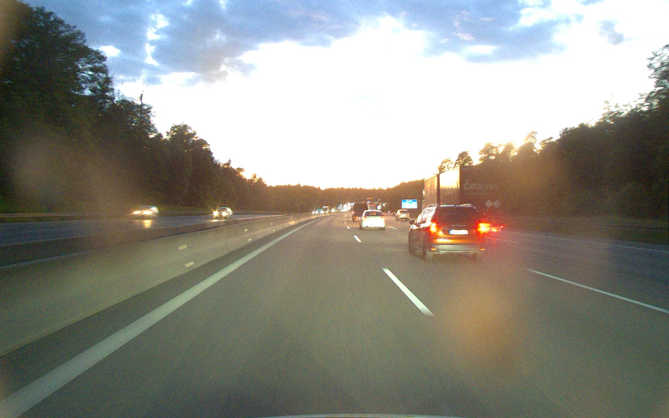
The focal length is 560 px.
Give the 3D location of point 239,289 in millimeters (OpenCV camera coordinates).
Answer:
(-1909, 1507, 10646)

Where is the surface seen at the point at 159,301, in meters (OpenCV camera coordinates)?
(-2.96, 1.50, 9.25)

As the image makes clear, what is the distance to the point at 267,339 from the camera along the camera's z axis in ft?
22.0

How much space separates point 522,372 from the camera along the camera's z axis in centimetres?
534

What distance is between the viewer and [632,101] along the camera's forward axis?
218 ft

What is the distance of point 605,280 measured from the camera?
12391 mm

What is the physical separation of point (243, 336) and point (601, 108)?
74.8 meters

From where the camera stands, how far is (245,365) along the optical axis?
18.5 ft

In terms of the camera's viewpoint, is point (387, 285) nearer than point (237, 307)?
No

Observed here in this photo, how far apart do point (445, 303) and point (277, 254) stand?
10.2m

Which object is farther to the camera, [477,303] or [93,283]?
[477,303]

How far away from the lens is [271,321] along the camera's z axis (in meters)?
7.67

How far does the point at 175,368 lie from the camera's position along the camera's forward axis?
215 inches

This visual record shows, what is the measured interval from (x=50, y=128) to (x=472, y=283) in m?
64.0

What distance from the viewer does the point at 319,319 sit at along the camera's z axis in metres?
7.83

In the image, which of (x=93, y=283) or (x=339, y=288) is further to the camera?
(x=339, y=288)

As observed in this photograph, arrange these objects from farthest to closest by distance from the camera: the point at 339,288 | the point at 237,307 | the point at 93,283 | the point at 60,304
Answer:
the point at 339,288 > the point at 237,307 > the point at 93,283 > the point at 60,304

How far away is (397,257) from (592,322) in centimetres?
1033

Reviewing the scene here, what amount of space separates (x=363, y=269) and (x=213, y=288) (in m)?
4.86

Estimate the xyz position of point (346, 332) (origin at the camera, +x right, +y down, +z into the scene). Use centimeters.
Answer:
(8, 151, 700)

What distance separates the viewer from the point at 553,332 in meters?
7.21

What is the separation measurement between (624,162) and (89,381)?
69.1 metres

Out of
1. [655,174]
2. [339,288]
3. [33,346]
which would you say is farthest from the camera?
[655,174]
